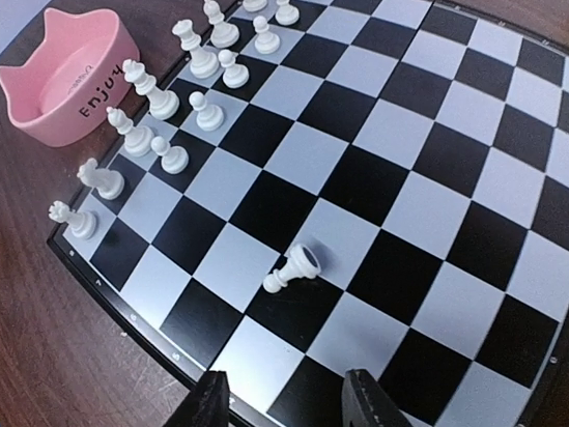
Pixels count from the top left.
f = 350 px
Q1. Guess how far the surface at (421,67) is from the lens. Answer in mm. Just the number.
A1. 175

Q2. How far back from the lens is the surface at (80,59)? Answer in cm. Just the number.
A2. 27

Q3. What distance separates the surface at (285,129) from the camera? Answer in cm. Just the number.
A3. 18

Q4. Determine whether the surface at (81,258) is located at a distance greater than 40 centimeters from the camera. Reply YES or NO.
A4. NO.

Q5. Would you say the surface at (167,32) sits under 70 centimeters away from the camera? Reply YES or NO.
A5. YES.

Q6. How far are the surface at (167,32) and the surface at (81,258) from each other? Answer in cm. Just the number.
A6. 20

